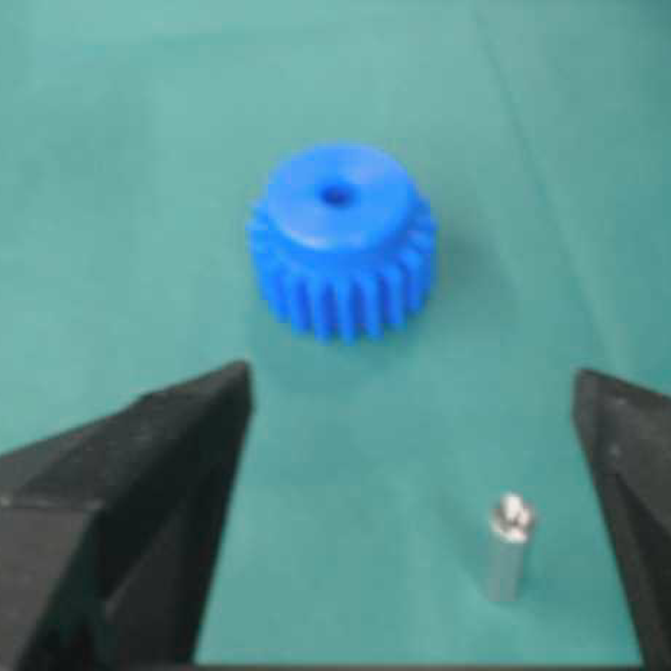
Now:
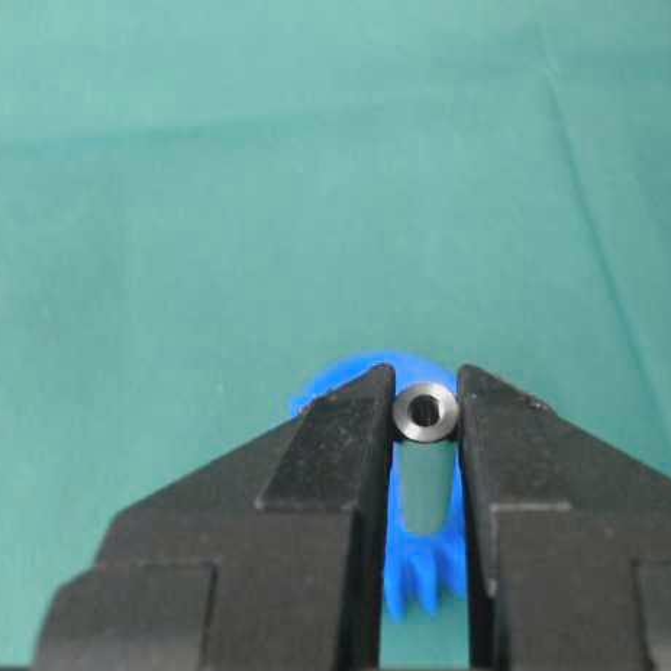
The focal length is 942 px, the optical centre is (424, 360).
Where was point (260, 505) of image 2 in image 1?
on the gripper
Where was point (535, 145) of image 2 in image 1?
[463, 38]
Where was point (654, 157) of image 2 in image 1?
[557, 46]
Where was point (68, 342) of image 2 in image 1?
[90, 172]
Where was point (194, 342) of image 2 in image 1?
[191, 172]
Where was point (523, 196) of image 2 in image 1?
[453, 72]
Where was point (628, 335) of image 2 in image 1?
[532, 164]
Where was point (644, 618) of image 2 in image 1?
on the gripper
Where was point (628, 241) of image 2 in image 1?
[534, 102]
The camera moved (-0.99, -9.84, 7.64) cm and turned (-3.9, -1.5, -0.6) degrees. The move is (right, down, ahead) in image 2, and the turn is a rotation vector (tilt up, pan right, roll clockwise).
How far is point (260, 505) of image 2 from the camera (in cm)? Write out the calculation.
Same point in image 1: it moves with the camera, so can't triangulate
Depth ≈ 9.5 cm
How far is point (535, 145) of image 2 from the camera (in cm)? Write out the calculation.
Same point in image 1: (463, 38)
Lens distortion: small
With the camera's turn undone = (463, 38) rotated by (3.9, 1.5, 0.6) degrees = (493, -35)
Disparity in y = -35 - 145 = -180 px
Pixels from centre = -35 - 360 = -395 px
Depth = (focal length · move down - pixels from centre · move ahead) / disparity = (942 · (-9.84) - (-395) · 7.64) / (-180) = (-9269.28 - (-3017.8)) / (-180) = -6251.48 / (-180) = 34.7 cm
